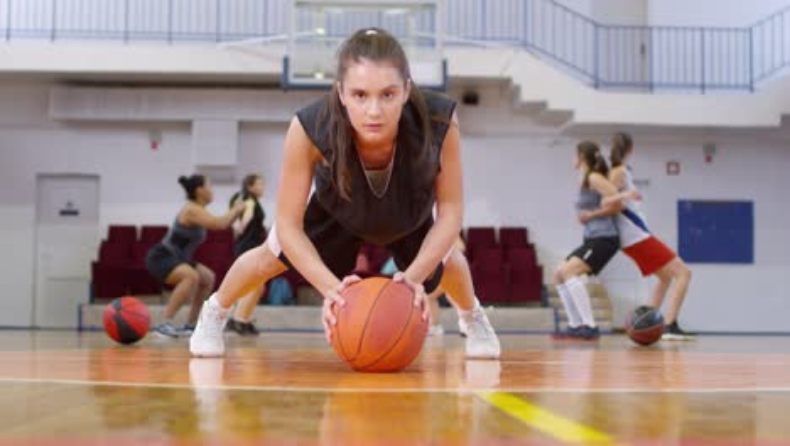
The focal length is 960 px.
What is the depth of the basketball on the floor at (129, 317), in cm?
614.5
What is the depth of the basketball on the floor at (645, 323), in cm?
675.4
